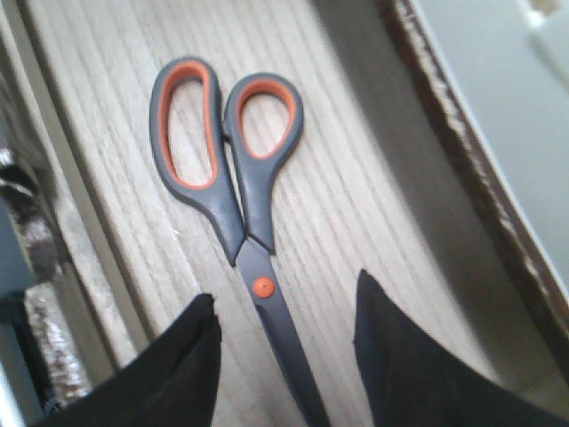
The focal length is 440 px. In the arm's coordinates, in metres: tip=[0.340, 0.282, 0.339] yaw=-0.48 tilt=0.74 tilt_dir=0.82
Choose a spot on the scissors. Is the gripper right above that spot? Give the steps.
Scissors: at (245, 236)
Spot straight below the gripper: (244, 342)
Gap right in the image ≈ -0.002 m
Gap up in the image ≈ 0.049 m
Image right, in the arm's axes = (cos(yaw), sin(yaw)) = (cos(-0.48), sin(-0.48)) = (0.887, -0.462)
Image up, in the arm's axes = (-sin(yaw), cos(yaw)) = (0.462, 0.887)
Move = gap right * image right + gap up * image up = -0.002 * (0.887, -0.462) + 0.049 * (0.462, 0.887) = (0.021, 0.044) m
Goal = tip + move = (0.340, 0.282) + (0.021, 0.044) = (0.361, 0.326) m
Distance to move = sqrt(0.021^2 + 0.044^2) = 0.049 m
Lined up (within 0.02 m)? 0.049 >= 0.02, so no
